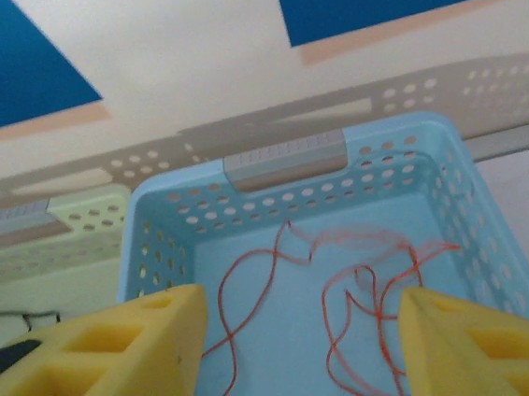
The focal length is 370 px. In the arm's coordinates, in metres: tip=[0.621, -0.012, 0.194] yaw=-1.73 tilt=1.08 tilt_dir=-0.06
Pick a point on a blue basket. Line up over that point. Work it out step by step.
Blue basket: pixel (244, 209)
Where the gripper would land: (351, 373)
Offset right in the image ~ -0.067 m
Offset up in the image ~ 0.103 m
Image right, in the arm's axes = (cos(yaw), sin(yaw)) = (cos(-1.73), sin(-1.73)) = (-0.159, -0.987)
Image up, in the arm's axes = (-sin(yaw), cos(yaw)) = (0.987, -0.159)
Move = offset right * image right + offset up * image up = -0.067 * (-0.159, -0.987) + 0.103 * (0.987, -0.159) = (0.112, 0.050) m
New position = tip + move = (0.621, -0.012) + (0.112, 0.050) = (0.733, 0.038) m
Length of the move = sqrt(0.112**2 + 0.050**2) = 0.123 m
Lined up already (within 0.02 m)? 0.123 >= 0.02, so no
